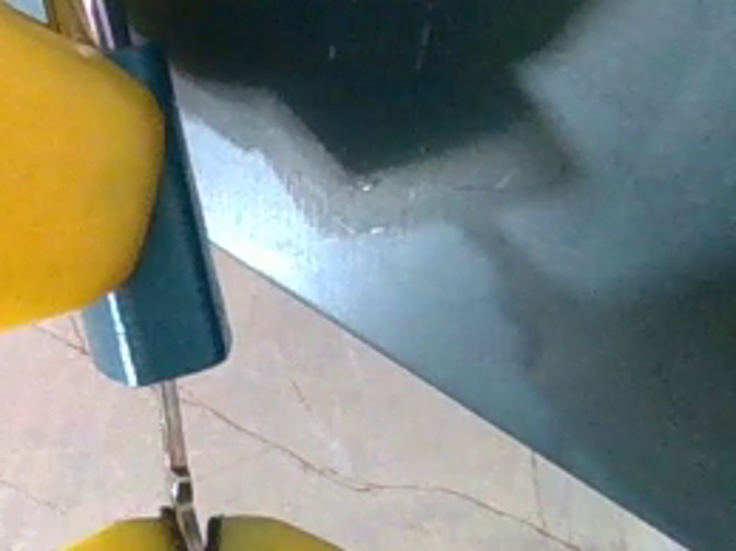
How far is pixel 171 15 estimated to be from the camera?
10.3 centimetres

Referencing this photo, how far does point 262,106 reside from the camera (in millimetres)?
105

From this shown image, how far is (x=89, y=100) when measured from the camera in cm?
7.7

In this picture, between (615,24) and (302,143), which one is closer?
(615,24)

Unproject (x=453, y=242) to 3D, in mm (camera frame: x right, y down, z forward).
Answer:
(7, -3, 101)

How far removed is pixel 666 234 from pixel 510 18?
19 mm

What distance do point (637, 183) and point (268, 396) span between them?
11.3cm

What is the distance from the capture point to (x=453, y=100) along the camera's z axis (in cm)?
8.9

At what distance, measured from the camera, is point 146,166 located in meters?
0.083

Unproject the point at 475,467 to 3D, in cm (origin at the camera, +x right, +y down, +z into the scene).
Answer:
(1.5, 2.8, 17.3)

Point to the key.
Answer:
[177,458]

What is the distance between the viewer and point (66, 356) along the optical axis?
204mm

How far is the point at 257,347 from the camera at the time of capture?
0.624 ft

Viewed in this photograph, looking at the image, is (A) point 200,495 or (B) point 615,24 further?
(A) point 200,495

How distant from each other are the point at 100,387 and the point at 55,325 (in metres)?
0.017

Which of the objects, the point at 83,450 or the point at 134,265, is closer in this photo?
the point at 134,265

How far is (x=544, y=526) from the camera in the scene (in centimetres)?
16.8

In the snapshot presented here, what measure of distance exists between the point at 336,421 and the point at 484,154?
0.323 feet
